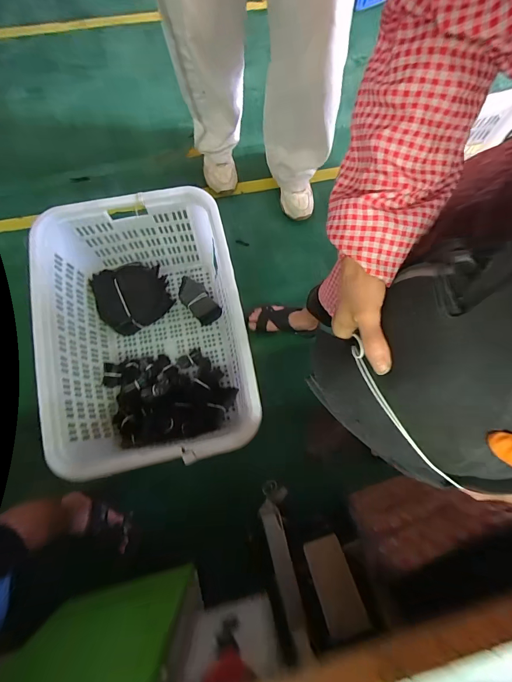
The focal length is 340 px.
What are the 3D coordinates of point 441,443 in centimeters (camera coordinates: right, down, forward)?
(15.7, 8.7, 28.5)

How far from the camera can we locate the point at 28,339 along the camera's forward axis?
3.585 feet

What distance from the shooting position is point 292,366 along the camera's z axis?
1.18 m

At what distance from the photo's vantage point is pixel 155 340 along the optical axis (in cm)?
110.0

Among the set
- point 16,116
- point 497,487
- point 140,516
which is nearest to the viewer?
point 497,487

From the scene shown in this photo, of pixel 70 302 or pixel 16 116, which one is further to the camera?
pixel 16 116

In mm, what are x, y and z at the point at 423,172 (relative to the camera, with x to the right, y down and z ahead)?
(146, -147, 294)

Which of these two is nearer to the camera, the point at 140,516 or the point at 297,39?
the point at 297,39

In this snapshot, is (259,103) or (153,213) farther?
(259,103)

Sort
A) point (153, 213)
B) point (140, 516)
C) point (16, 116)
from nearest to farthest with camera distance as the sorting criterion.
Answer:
point (153, 213), point (140, 516), point (16, 116)

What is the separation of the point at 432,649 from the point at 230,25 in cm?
115.4

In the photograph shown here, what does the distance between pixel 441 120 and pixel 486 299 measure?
0.499ft

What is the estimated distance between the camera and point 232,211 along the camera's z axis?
118.3cm

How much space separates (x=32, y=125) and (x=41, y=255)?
762mm

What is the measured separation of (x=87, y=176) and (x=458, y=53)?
130.2cm

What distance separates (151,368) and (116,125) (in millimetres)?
1002

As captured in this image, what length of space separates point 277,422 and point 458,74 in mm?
987

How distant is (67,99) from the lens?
1273 mm

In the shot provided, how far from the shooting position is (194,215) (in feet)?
3.00

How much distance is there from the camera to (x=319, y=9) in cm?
67.3

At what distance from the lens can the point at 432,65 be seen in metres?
0.25

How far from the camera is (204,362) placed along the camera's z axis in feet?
3.58

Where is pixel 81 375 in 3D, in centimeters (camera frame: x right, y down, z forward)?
(-46.8, 9.3, 90.4)
